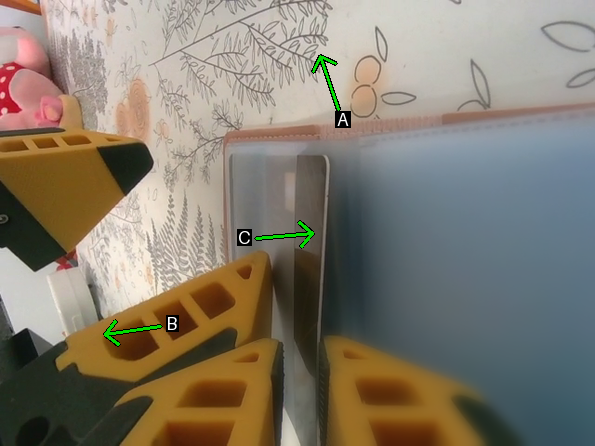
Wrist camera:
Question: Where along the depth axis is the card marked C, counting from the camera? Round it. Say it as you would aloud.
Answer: four inches

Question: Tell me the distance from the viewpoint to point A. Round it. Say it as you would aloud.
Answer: four inches

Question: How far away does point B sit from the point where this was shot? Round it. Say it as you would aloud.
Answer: three inches

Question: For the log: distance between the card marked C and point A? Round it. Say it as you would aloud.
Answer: two inches

